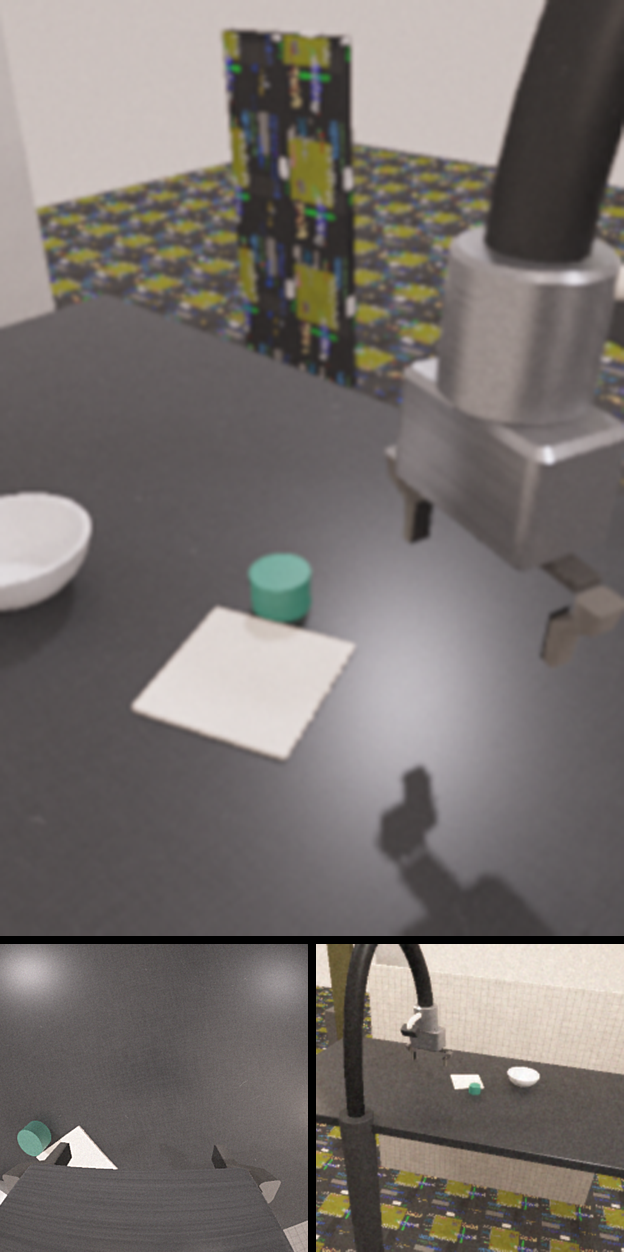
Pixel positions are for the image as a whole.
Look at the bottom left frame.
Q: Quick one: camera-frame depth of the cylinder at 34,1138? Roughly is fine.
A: around 20 centimetres
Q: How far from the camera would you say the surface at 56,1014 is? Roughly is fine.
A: around 18 centimetres
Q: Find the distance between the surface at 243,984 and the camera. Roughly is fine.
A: around 16 centimetres
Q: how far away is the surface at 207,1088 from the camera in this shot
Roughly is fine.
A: around 20 centimetres
